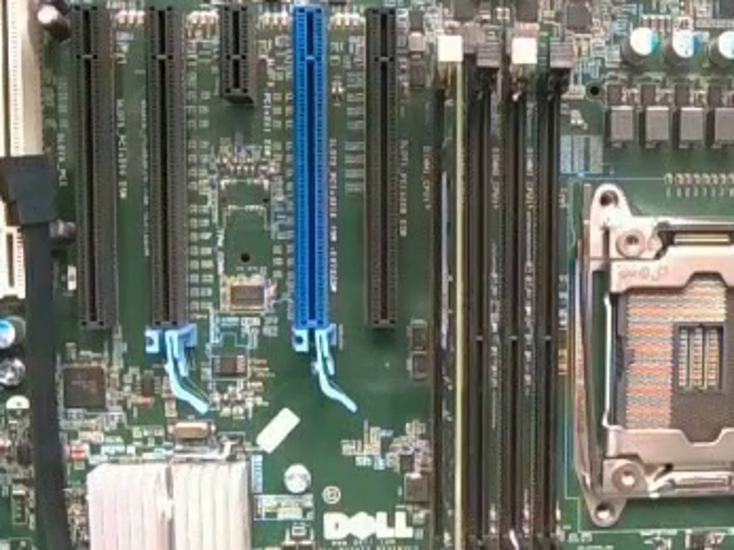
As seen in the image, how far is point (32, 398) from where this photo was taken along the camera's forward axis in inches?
9.29

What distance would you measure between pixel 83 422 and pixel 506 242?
135 millimetres

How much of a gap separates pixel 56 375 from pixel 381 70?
0.416ft

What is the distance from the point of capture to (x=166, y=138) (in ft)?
0.784

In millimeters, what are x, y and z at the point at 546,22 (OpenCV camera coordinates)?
(53, -74, 244)

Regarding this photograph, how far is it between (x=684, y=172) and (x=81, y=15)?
0.178 m

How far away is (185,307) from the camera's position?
241mm

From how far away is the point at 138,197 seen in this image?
0.246 m

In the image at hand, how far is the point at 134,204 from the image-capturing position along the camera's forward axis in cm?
24.6

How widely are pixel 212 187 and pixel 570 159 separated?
0.105 meters

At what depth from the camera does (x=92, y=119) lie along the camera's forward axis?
23.6 cm

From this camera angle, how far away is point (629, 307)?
243mm

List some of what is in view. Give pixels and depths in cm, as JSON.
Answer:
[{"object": "motherboard", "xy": [254, 237], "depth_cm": 24.6}]

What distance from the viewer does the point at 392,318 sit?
0.782ft

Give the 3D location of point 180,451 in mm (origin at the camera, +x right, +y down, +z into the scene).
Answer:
(-54, 52, 248)
